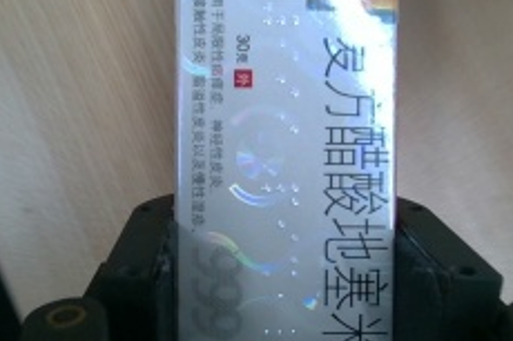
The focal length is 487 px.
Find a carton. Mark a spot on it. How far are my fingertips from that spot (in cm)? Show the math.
Where the fingertips would meet: at (274, 232), depth ≈ 11.2 cm
Carton: at (284, 214), depth ≈ 8.4 cm
Forward = object depth − fingertip depth = 8.4 − 11.2 = -2.8 cm
Right of the fingertips ≈ 0.0 cm
Down from the fingertips ≈ -0.5 cm
Straight-line distance = √(forward² + right² + down²) = √((-2.8)² + 0.0² + (-0.5)²) = 2.8 cm
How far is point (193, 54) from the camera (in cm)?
8.5
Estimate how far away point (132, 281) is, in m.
0.071
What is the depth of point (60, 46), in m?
0.132
